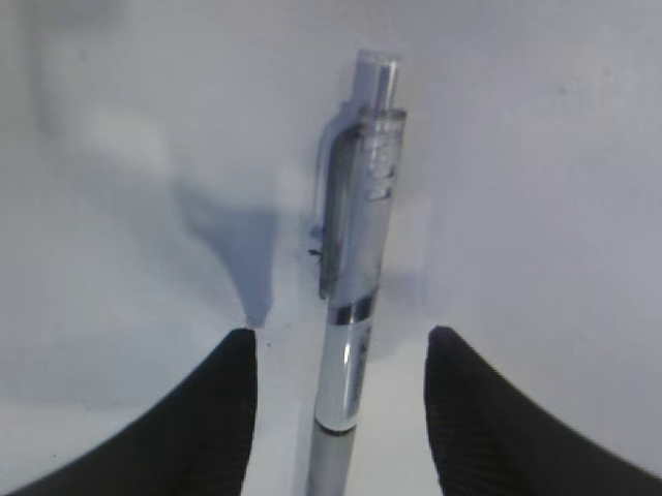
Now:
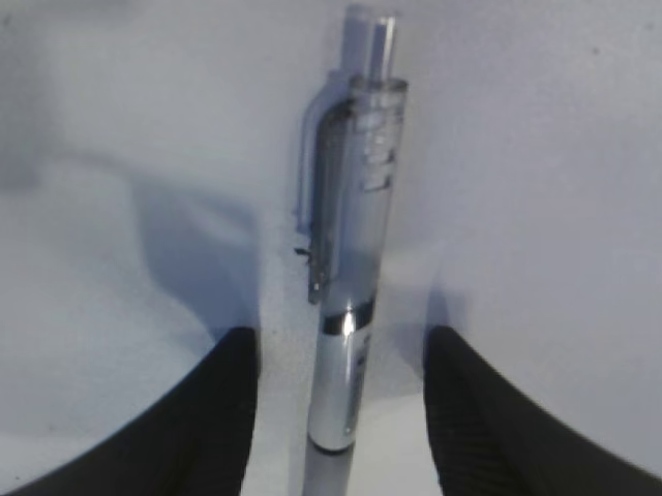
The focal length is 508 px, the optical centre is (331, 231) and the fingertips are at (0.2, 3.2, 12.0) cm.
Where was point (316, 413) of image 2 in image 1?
[321, 397]
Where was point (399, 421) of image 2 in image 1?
[401, 417]
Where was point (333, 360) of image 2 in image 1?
[339, 348]
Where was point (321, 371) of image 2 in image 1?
[327, 359]
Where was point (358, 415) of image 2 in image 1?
[360, 399]
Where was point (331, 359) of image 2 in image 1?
[336, 347]
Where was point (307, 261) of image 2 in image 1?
[319, 261]
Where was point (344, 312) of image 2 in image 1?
[349, 305]
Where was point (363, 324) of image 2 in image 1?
[365, 316]
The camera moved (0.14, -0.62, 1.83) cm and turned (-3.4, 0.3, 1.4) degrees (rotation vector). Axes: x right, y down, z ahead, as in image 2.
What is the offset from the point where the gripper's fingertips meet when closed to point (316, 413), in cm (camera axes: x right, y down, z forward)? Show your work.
Same point in image 1: (321, 397)
Lens distortion: small
Without the rotation = (321, 397) rotated by (3.4, -0.3, -1.4) degrees = (322, 364)
Parallax in y = 364 - 413 = -49 px
Pixels from centre = 364 - 231 = 133 px
Depth = (focal length * move down - pixels from centre * move ahead) / parallax = (508 * (-0.62) - 133 * 1.83) / (-49) = (-314.96 - 243.39) / (-49) = -558.35 / (-49) = 11.4 cm
Right of the camera = (x - centre x) * depth / focal length = (316 - 331) * 11.4 / 508 = -0.3 cm
Down from the camera = (y - centre y) * depth / focal length = (413 - 231) * 11.4 / 508 = 4.1 cm
From the fingertips = (right, down, depth) - fingertips = (-0.3, 4.1, 11.4) - (0.2, 3.2, 12.0) = (-0.5, 0.9, -0.6) cm
Between the fingers? yes
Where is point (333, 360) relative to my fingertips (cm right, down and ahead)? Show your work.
Same point in image 1: (339, 348)
Lens distortion: small
Without the rotation = (339, 348) rotated by (3.4, -0.3, -1.4) degrees = (339, 316)
Parallax in y = 316 - 360 = -44 px
Pixels from centre = 316 - 231 = 85 px
Depth = (focal length * move down - pixels from centre * move ahead) / parallax = (508 * (-0.62) - 85 * 1.83) / (-44) = (-314.96 - 155.55) / (-44) = -470.51 / (-44) = 10.7 cm
Right of the camera = (x - centre x) * depth / focal length = (333 - 331) * 10.7 / 508 = 0.0 cm
Down from the camera = (y - centre y) * depth / focal length = (360 - 231) * 10.7 / 508 = 2.7 cm
From the fingertips = (right, down, depth) - fingertips = (0.0, 2.7, 10.7) - (0.2, 3.2, 12.0) = (-0.2, -0.5, -1.3) cm
Between the fingers? yes
